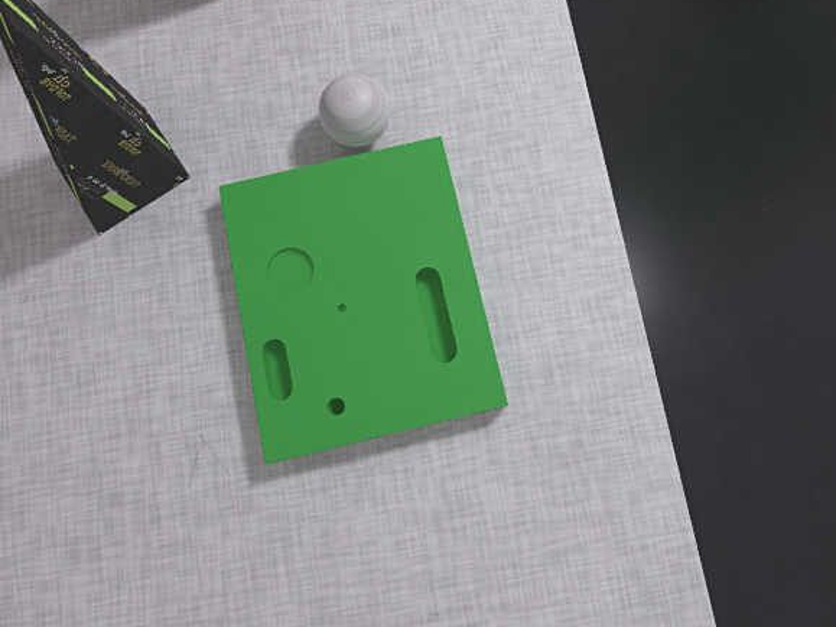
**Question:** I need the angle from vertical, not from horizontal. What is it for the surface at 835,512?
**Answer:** 90°

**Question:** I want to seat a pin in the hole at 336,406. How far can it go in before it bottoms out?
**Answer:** 1.0 cm

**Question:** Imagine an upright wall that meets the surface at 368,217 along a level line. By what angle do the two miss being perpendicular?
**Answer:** 0°

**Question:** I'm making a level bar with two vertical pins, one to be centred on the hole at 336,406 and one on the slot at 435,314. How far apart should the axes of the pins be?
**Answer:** 7.3 cm

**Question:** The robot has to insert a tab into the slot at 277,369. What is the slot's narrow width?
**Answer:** 1.3 cm

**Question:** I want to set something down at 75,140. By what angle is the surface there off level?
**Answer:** 90°

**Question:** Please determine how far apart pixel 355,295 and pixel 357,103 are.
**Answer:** 10.7 cm

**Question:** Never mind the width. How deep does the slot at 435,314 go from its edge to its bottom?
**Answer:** 1.0 cm

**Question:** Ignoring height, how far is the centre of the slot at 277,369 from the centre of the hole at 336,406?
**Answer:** 3.9 cm

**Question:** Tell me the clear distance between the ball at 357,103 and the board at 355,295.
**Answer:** 0.5 cm

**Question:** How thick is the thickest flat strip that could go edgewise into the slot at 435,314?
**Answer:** 1.4 cm

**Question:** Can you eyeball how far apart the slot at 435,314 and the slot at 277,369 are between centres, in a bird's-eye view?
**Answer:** 9.2 cm

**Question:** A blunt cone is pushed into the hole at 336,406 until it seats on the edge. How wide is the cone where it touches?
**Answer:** 1.0 cm

